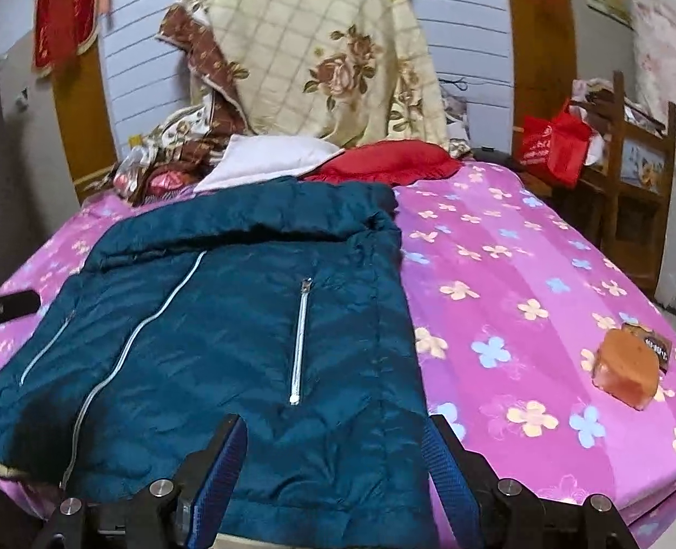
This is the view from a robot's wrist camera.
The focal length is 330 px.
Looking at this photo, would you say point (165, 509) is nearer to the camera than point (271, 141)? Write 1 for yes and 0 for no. 1
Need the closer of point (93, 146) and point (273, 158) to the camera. point (273, 158)
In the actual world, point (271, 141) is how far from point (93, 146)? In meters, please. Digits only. 1.007
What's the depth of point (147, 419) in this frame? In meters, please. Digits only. 0.203
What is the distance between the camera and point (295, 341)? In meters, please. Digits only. 0.287
